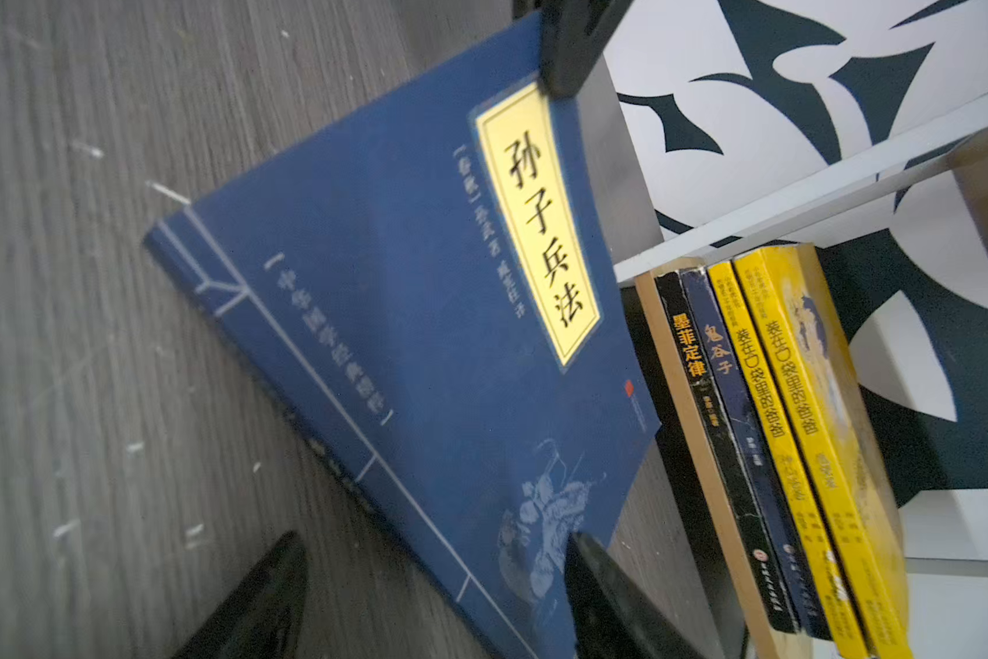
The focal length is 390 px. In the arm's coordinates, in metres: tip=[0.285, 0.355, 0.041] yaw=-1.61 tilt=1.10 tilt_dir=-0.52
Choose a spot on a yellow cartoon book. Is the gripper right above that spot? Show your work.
Yellow cartoon book: pixel (735, 312)
Going straight down, the gripper lands at: (365, 548)
Gap right in the image ≈ 0.195 m
Gap up in the image ≈ 0.109 m
Image right, in the arm's axes = (cos(yaw), sin(yaw)) = (cos(-1.61), sin(-1.61)) = (-0.039, -0.999)
Image up, in the arm's axes = (-sin(yaw), cos(yaw)) = (0.999, -0.039)
Move = gap right · image right + gap up · image up = 0.195 · (-0.039, -0.999) + 0.109 · (0.999, -0.039) = (0.101, -0.199) m
Target = tip + move = (0.285, 0.355) + (0.101, -0.199) = (0.386, 0.156) m
Distance to move = √(0.101² + (-0.199)²) = 0.223 m
Lined up (within 0.02 m)? 0.223 ≥ 0.02, so no
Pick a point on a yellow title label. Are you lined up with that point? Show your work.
Yellow title label: pixel (514, 126)
Going straight down, the gripper lands at: (365, 548)
Gap right in the image ≈ 0.007 m
Gap up in the image ≈ 0.113 m
Image right, in the arm's axes = (cos(yaw), sin(yaw)) = (cos(-1.61), sin(-1.61)) = (-0.039, -0.999)
Image up, in the arm's axes = (-sin(yaw), cos(yaw)) = (0.999, -0.039)
Move = gap right · image right + gap up · image up = 0.007 · (-0.039, -0.999) + 0.113 · (0.999, -0.039) = (0.113, -0.011) m
Target = tip + move = (0.285, 0.355) + (0.113, -0.011) = (0.398, 0.344) m
Distance to move = √(0.113² + (-0.011)²) = 0.114 m
Lined up (within 0.02 m)? 0.114 ≥ 0.02, so no
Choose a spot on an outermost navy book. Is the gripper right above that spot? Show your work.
Outermost navy book: pixel (723, 363)
Going straight down, the gripper lands at: (365, 548)
Gap right in the image ≈ 0.206 m
Gap up in the image ≈ 0.086 m
Image right, in the arm's axes = (cos(yaw), sin(yaw)) = (cos(-1.61), sin(-1.61)) = (-0.039, -0.999)
Image up, in the arm's axes = (-sin(yaw), cos(yaw)) = (0.999, -0.039)
Move = gap right · image right + gap up · image up = 0.206 · (-0.039, -0.999) + 0.086 · (0.999, -0.039) = (0.078, -0.209) m
Target = tip + move = (0.285, 0.355) + (0.078, -0.209) = (0.363, 0.146) m
Distance to move = √(0.078² + (-0.209)²) = 0.223 m
Lined up (within 0.02 m)? 0.223 ≥ 0.02, so no
